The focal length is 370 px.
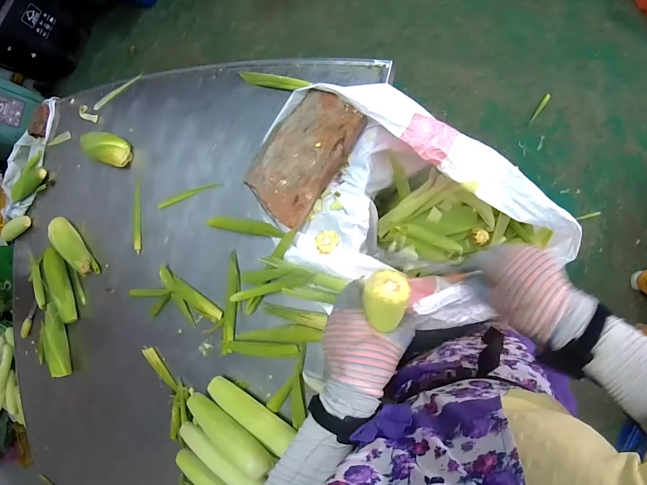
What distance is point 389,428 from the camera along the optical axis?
30.3cm

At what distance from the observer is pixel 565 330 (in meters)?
0.31

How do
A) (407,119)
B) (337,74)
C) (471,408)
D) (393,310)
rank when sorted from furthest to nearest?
1. (337,74)
2. (407,119)
3. (393,310)
4. (471,408)

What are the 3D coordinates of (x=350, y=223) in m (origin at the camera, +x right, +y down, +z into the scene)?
(0.043, -0.031, 0.597)

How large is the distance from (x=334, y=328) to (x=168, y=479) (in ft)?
2.17

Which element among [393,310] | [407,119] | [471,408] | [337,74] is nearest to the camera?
[471,408]

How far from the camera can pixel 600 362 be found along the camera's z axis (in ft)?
0.94

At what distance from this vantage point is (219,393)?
0.61m

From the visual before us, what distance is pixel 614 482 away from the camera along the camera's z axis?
13.6 cm

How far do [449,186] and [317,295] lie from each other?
36.8cm

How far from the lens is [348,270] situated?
1.921 ft

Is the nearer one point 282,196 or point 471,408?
point 471,408

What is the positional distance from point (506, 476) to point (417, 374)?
277 mm

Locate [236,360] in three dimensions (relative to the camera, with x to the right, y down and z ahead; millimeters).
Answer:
(-170, 215, 652)

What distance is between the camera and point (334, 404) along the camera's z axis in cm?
37.0

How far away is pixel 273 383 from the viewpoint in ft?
2.04

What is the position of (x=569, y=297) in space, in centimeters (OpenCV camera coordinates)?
(25.9, 5.3, 32.0)

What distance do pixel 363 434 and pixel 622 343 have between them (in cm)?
29.0

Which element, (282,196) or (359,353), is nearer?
(359,353)

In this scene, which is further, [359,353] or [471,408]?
[359,353]

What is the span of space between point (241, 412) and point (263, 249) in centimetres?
29.4

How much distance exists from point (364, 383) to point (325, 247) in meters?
0.27

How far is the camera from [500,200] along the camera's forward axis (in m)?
0.56
